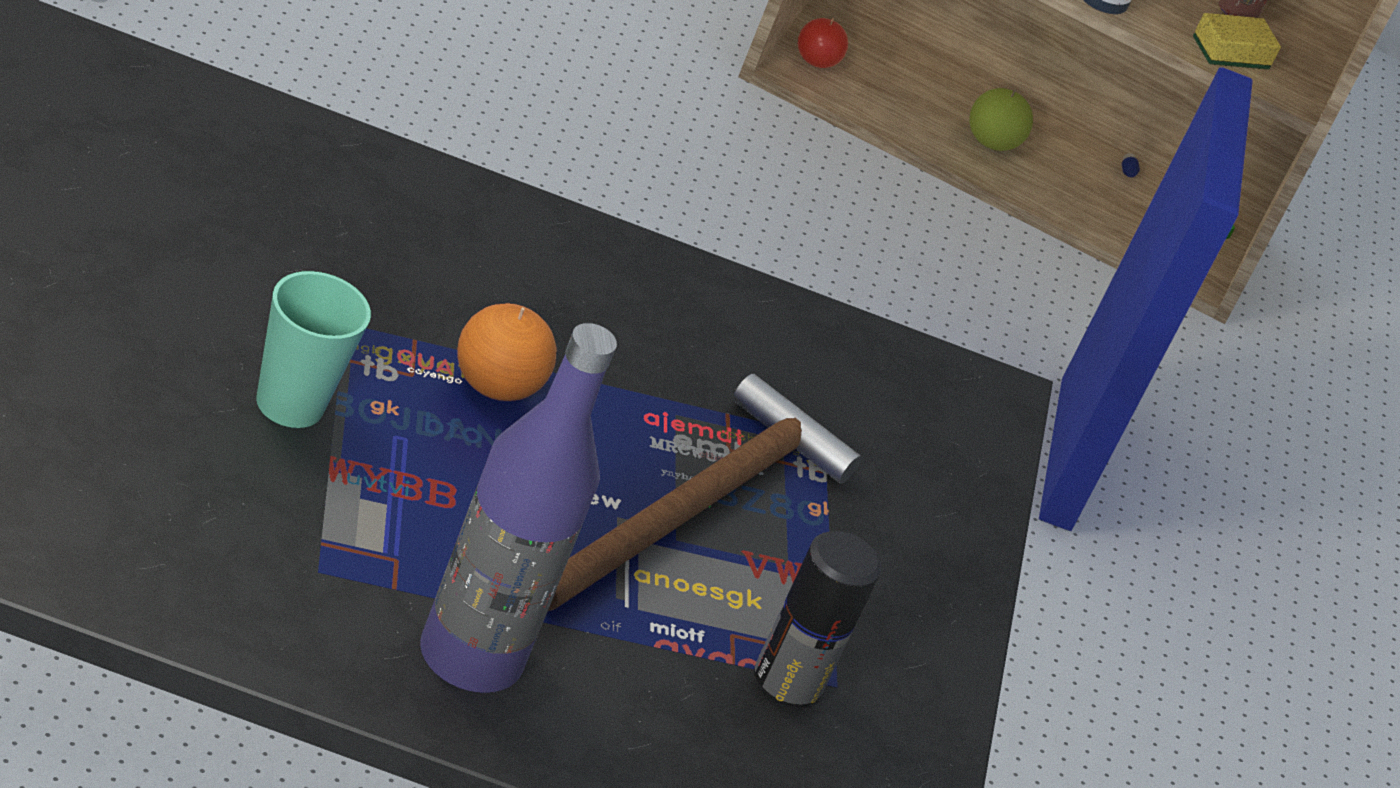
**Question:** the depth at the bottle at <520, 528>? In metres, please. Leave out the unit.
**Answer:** 2.37

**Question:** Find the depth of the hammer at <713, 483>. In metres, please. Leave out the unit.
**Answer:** 2.67

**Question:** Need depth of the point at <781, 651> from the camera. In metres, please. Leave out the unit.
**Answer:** 2.53

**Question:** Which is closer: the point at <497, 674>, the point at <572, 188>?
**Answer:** point at <497, 674>

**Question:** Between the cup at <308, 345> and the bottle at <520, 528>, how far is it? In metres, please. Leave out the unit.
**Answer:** 0.27

